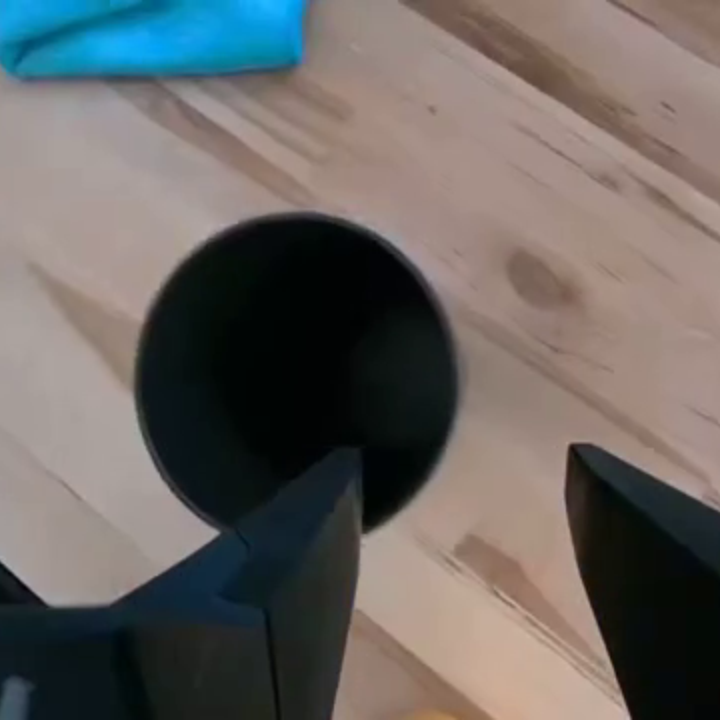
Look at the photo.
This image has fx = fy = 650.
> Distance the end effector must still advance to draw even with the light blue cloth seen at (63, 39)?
23.8cm more.
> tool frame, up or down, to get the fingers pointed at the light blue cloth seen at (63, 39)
It's up in the gripper's frame.
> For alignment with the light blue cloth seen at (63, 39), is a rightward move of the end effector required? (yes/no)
No
